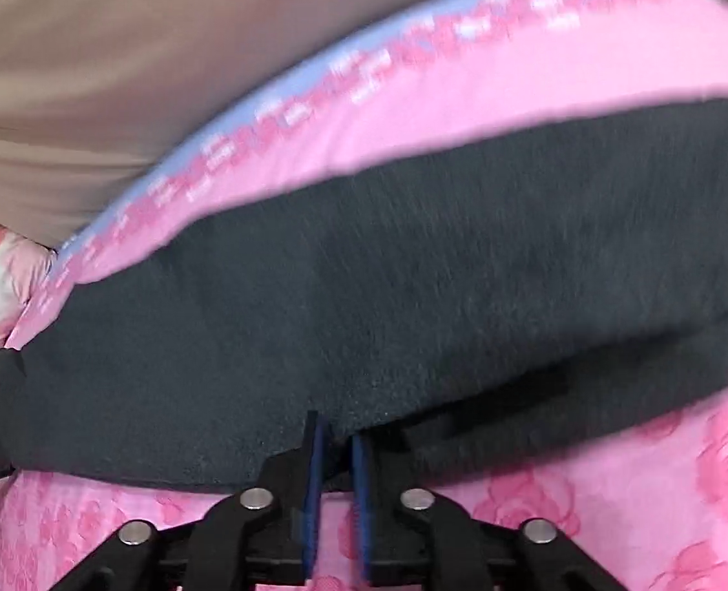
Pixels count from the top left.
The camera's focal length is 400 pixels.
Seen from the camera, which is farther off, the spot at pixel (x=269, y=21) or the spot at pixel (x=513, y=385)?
The spot at pixel (x=269, y=21).
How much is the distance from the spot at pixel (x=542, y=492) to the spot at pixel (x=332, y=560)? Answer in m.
0.073 meters.
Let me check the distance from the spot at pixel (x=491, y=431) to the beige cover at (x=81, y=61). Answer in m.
0.551 meters.
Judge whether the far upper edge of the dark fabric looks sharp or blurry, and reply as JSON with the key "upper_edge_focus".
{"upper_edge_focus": "blurry"}
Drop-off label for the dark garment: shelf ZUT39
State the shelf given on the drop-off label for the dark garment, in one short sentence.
The dark garment should go to shelf ZUT39.
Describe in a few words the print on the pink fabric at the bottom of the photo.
darker pink roses
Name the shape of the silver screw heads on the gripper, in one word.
Round
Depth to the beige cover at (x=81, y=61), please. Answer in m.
0.332 meters.
